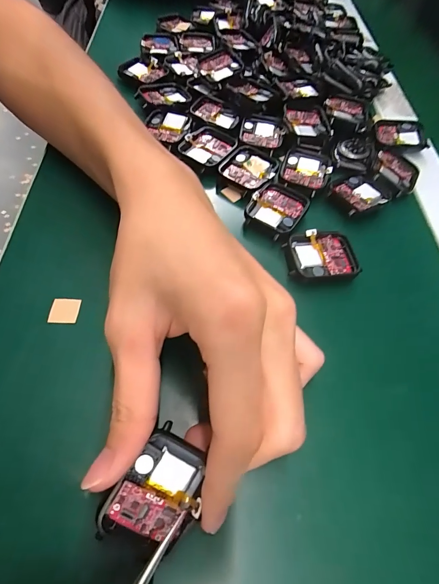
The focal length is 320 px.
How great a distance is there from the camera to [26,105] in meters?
0.230

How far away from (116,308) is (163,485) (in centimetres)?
7.7

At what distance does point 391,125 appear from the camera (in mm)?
295

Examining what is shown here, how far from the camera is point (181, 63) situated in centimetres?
31.6

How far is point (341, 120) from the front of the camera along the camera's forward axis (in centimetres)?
27.4

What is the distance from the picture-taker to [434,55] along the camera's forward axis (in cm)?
114.8

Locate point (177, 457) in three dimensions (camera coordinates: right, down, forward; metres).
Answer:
(-0.018, 0.070, 0.135)

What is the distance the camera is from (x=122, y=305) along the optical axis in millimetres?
135

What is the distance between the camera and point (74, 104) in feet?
0.624

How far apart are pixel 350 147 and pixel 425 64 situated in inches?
53.00

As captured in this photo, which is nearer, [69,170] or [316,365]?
[316,365]

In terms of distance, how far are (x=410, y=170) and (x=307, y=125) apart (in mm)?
93

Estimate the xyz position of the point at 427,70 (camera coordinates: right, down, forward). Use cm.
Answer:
(79.2, -84.1, 121.5)

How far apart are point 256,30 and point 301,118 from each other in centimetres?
15.7

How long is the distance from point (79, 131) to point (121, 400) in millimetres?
158

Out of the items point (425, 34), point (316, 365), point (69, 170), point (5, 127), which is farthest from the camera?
point (5, 127)

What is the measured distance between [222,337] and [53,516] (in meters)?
0.113

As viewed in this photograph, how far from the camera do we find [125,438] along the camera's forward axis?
0.410 ft

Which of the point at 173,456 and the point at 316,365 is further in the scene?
the point at 316,365

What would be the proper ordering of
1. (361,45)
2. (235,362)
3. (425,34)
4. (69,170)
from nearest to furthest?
1. (235,362)
2. (69,170)
3. (361,45)
4. (425,34)

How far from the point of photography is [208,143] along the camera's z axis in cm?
25.8

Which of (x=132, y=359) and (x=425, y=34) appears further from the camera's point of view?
(x=425, y=34)

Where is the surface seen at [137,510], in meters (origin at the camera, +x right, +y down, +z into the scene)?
(-0.033, 0.088, 0.129)
